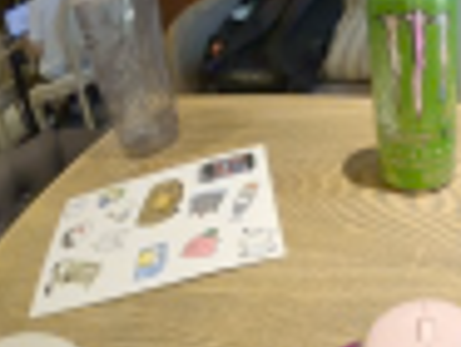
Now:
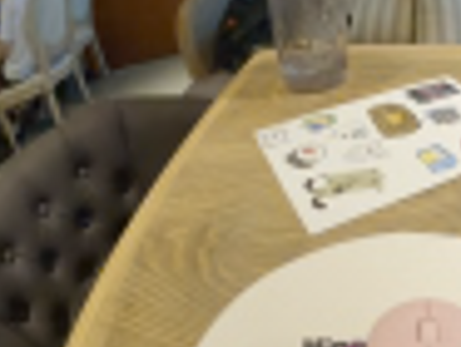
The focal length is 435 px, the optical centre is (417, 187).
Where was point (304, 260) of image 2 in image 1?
[13, 339]
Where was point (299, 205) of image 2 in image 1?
[39, 287]
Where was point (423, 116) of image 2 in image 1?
[187, 201]
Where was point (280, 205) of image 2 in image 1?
[32, 282]
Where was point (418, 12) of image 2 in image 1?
hidden
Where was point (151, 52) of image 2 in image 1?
hidden
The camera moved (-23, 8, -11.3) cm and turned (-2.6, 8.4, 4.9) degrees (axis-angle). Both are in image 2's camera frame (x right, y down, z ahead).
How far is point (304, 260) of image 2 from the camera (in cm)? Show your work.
Same point in image 1: (13, 339)
Lens distortion: too large to triangulate
Estimated depth ≈ 25.6 cm
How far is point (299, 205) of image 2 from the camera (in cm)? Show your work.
Same point in image 1: (39, 287)
Lens distortion: too large to triangulate
Estimated depth ≈ 30.0 cm
